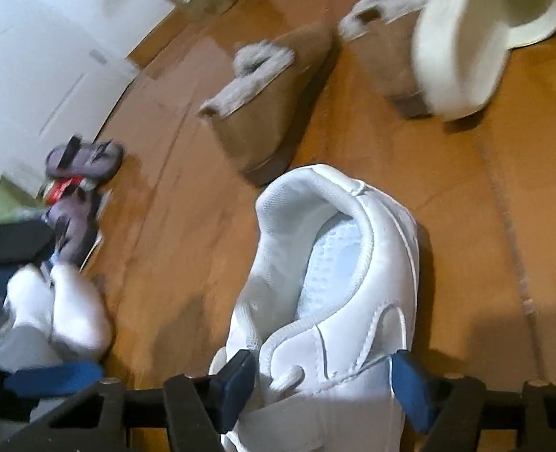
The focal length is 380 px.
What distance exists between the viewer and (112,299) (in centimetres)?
51.8

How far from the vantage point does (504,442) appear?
0.413ft

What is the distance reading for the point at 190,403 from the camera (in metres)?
0.078

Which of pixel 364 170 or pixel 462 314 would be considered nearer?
pixel 462 314

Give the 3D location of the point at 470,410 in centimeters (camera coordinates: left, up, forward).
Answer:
(-4.0, -3.9, 6.8)

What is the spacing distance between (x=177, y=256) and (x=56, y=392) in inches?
10.88

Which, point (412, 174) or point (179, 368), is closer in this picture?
point (412, 174)

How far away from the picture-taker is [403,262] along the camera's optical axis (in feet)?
0.478

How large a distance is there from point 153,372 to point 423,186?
0.997 feet

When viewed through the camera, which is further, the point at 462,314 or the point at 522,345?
the point at 462,314

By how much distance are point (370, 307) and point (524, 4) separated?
0.949 ft

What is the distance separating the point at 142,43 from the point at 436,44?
176.7 cm

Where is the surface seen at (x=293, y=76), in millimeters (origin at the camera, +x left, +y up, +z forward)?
(-12, 150, 368)

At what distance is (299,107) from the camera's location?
38.4 centimetres

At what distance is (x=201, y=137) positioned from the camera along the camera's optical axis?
0.587m

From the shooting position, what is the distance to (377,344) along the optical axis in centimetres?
13.3

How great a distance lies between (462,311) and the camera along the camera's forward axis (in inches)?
7.49

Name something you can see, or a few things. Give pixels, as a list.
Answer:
- white sneaker (321, 302)
